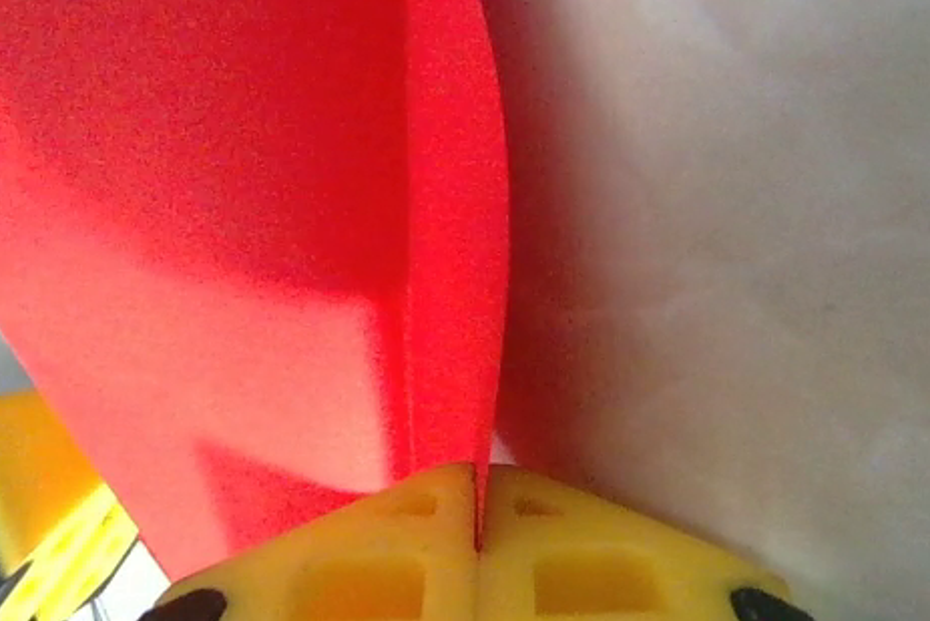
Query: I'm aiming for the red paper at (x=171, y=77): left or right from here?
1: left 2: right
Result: 1
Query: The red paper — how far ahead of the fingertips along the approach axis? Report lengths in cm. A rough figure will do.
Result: 3 cm.
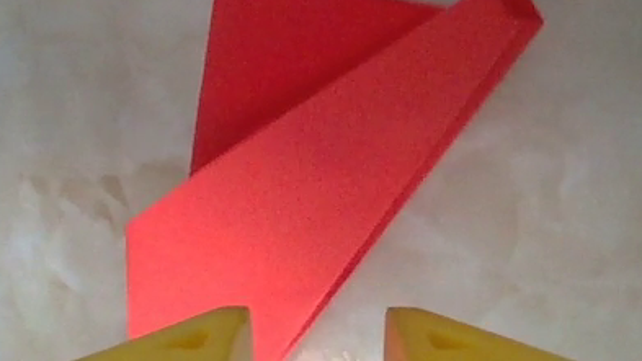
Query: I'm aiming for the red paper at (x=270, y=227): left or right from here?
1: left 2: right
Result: 1
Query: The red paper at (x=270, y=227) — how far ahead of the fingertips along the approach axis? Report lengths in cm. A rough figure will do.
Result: 5 cm.
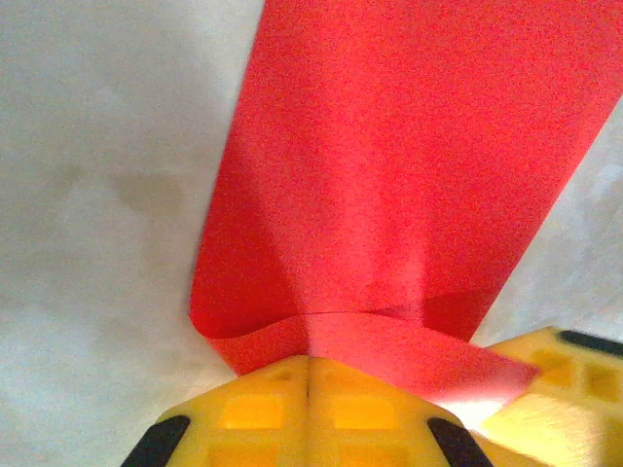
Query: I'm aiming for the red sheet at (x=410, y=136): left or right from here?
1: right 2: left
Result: 1
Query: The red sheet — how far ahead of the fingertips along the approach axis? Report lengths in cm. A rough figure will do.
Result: 1 cm.
